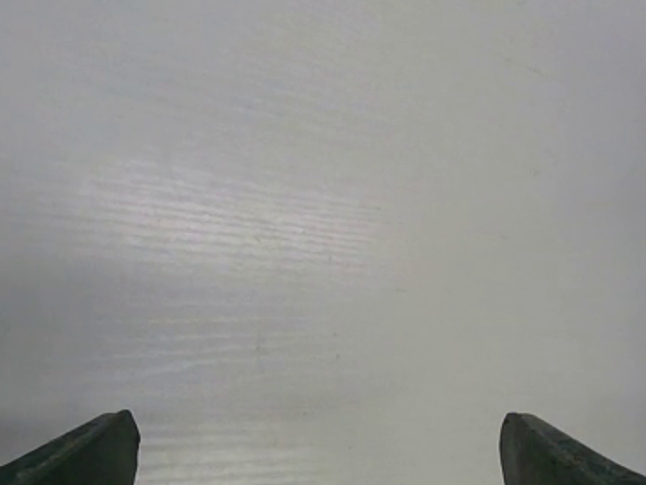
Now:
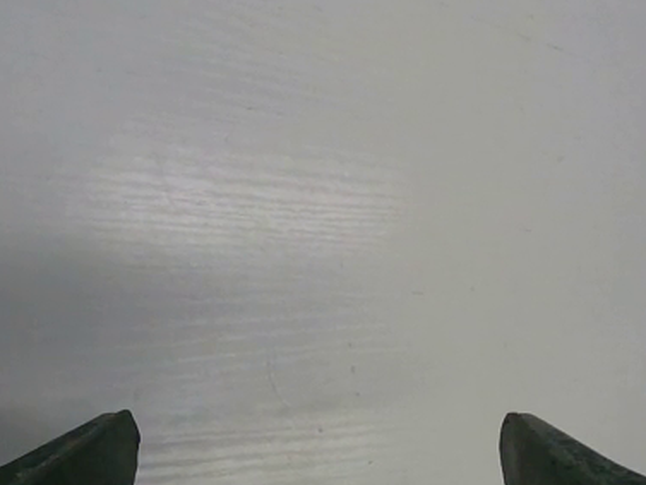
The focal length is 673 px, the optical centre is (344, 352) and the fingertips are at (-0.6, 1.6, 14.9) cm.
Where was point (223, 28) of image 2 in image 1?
[229, 32]
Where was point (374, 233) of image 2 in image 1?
[363, 233]
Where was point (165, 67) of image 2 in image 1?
[173, 66]
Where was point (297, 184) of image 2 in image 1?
[291, 181]
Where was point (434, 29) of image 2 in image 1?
[424, 47]
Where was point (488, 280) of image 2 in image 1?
[467, 285]
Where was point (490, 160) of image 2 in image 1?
[472, 170]
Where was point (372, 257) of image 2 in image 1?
[360, 258]
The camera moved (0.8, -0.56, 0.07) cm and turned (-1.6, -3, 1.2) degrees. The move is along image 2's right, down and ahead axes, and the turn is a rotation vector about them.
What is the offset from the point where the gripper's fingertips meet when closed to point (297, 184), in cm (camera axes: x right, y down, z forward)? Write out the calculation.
In image 1: (291, 181)
Lens distortion: small
Corrected for the turn = (291, 181) rotated by (1.6, 3, -1.2) degrees = (322, 162)
Shift in x = 322 - 297 = 25 px
Pixels from centre = 322 - 344 = -22 px
Depth = (focal length * move right - pixels from centre * move ahead) / shift = (673 * 0.8 - (-22) * 0.07) / 25 = (538.4 - (-1.54)) / 25 = 539.94 / 25 = 21.6 cm
Right of the camera = (x - centre x) * depth / focal length = (297 - 344) * 21.6 / 673 = -1.5 cm
Down from the camera = (y - centre y) * depth / focal length = (184 - 352) * 21.6 / 673 = -5.4 cm
From the fingertips = (right, down, depth) - fingertips = (-1.5, -5.4, 21.6) - (-0.6, 1.6, 14.9) = (-0.9, -7.0, 6.7) cm
Between the fingers? no
